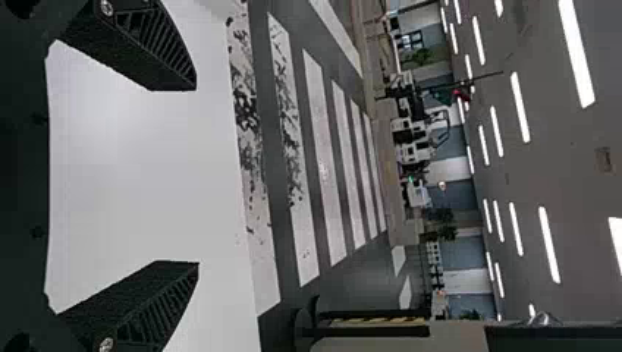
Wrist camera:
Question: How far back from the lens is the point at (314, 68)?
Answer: About 3621 millimeters.

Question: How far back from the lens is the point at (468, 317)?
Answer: About 9502 millimeters.

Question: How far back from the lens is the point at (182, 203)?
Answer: About 446 millimeters.

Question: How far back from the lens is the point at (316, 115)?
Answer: About 3428 millimeters.

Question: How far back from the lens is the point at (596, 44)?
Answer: About 3019 millimeters.

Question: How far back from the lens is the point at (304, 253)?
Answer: About 2578 millimeters.

